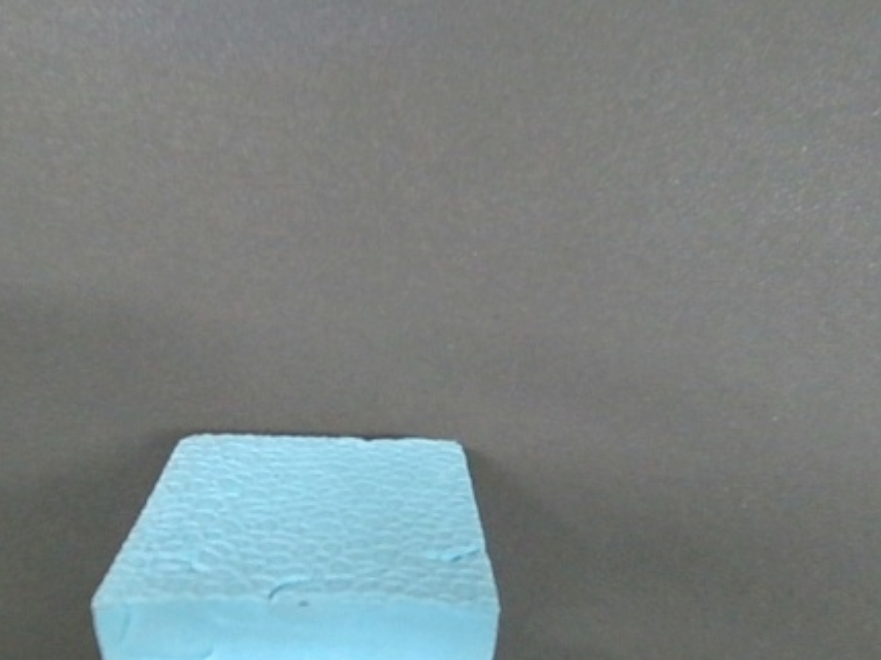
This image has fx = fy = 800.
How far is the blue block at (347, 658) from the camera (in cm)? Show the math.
True span ≈ 5.8 cm
Edges: (104, 658), (492, 658)
Span in pixels = 492 - 104 = 388 px
Depth = focal length · true span / span in pixels = 800 · 5.8 / 388 = 12.0 cm
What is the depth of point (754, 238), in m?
0.166
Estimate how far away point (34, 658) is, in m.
0.190
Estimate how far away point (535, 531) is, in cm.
18.3
